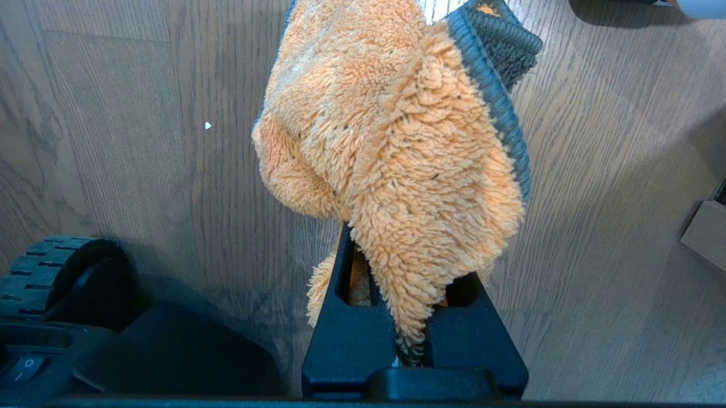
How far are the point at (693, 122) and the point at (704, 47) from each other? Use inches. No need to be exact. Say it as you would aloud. three inches
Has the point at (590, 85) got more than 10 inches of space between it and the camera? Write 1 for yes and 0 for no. 1
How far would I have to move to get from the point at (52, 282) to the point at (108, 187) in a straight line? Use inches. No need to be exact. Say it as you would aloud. five inches
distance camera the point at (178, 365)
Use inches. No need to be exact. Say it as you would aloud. fifteen inches
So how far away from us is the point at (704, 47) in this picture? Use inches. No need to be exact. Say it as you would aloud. fourteen inches
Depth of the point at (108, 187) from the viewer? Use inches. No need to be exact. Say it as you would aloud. seventeen inches
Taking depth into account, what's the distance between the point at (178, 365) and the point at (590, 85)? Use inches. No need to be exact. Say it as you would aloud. twenty-one inches
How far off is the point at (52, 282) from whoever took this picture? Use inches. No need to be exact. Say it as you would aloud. fourteen inches
